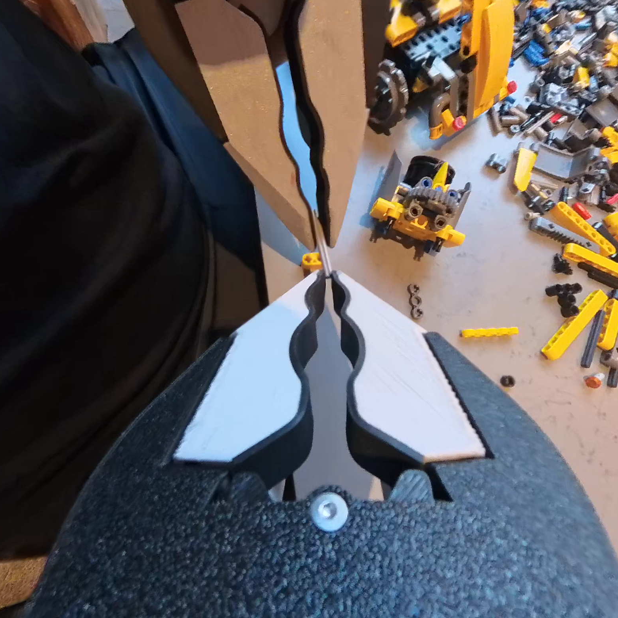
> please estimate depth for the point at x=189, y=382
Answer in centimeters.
8.3 cm
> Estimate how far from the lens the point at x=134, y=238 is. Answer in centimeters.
18.9 cm
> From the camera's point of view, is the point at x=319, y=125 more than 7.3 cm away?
yes
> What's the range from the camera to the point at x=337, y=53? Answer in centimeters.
11.9 cm
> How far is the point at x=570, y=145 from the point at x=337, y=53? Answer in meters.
0.244 m
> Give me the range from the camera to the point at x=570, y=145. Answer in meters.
0.247 m
